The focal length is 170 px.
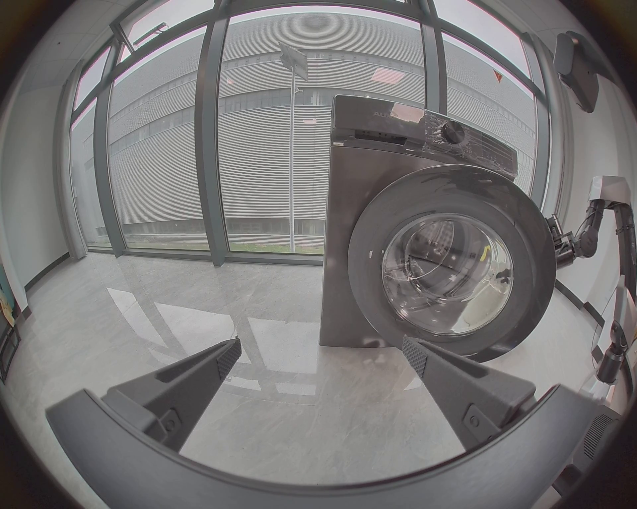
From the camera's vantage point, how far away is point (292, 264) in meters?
1.278

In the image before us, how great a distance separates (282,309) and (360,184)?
721 mm

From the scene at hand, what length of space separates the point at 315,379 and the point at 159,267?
148.1 centimetres

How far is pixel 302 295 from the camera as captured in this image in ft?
3.196

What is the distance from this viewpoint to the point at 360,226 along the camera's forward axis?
1.283 feet

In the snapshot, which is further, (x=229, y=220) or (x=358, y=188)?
(x=229, y=220)

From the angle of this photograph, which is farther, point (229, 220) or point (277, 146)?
point (229, 220)

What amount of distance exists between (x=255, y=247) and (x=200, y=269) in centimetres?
46.4

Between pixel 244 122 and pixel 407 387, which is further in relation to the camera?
pixel 244 122

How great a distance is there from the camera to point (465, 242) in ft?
1.406

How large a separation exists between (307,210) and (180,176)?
39.71 inches

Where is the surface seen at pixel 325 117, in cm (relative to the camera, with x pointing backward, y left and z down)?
(-88.5, -4.4, -83.7)

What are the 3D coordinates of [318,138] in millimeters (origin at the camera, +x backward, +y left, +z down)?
(-947, -2, -718)

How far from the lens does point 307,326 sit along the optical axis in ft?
2.519

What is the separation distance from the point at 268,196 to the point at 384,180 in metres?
0.928

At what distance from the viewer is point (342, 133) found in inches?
12.83

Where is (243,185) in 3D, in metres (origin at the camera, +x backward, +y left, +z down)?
(-1.089, 0.512, -0.478)

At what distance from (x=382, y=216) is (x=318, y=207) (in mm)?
818

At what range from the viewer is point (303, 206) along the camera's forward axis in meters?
1.150

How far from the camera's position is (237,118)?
0.884 meters

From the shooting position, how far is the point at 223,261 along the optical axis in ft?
4.082

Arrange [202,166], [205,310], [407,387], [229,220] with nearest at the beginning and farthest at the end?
[407,387]
[205,310]
[202,166]
[229,220]

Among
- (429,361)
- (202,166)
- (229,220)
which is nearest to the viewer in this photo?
(429,361)
